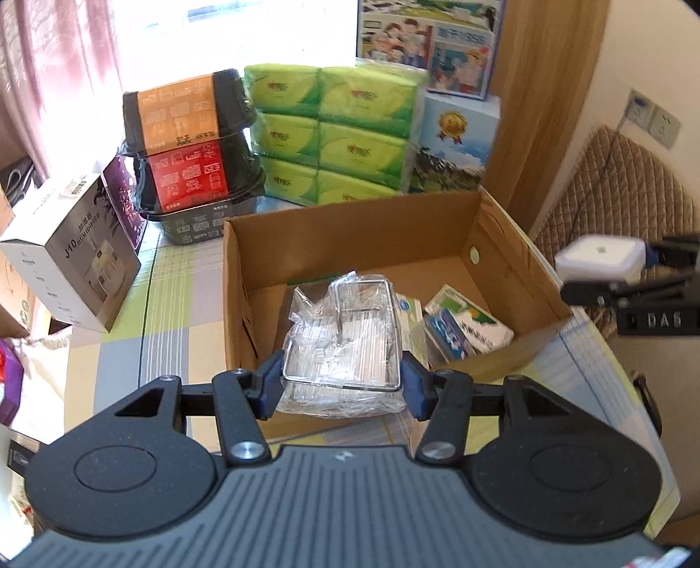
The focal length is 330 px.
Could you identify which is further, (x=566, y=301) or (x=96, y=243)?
(x=96, y=243)

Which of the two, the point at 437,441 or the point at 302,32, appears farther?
the point at 302,32

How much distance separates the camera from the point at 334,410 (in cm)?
13.3

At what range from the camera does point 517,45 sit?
48.8 centimetres

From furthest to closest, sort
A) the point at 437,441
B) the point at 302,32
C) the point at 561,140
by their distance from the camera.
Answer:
the point at 302,32 > the point at 561,140 > the point at 437,441

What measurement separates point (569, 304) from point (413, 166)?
0.40 meters

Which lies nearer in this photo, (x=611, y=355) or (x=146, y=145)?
(x=146, y=145)

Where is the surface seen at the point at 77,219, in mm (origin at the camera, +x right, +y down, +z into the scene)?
(-323, -70, 294)

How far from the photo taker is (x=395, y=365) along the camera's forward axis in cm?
13.8

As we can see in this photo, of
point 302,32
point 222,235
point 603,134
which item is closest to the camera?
point 222,235

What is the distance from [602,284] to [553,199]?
92.1cm

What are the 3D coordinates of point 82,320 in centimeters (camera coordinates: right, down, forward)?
(-37.5, 6.1, 35.4)

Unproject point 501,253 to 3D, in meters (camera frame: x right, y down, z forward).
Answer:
(0.205, -0.031, 0.387)

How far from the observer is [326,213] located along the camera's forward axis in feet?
1.22

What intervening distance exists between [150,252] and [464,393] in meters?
0.54

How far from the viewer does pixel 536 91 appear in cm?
59.7

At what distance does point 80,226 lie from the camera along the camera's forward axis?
30.2 cm

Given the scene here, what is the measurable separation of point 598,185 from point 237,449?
0.99m

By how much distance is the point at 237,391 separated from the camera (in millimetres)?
88

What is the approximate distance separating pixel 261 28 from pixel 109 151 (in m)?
1.16

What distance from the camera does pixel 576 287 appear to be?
6.96 inches

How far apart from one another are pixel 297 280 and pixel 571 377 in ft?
1.38

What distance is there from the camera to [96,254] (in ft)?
1.12
